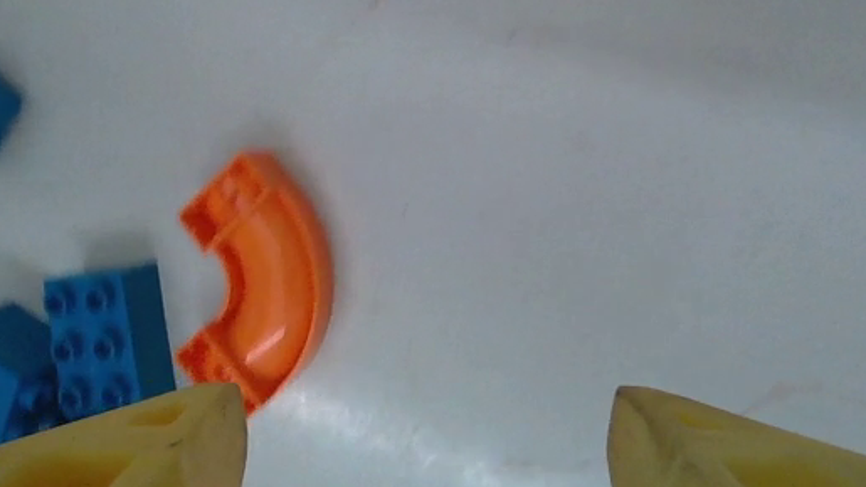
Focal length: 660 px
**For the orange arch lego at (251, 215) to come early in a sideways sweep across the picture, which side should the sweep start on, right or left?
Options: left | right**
left

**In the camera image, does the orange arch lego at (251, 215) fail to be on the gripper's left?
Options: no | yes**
no

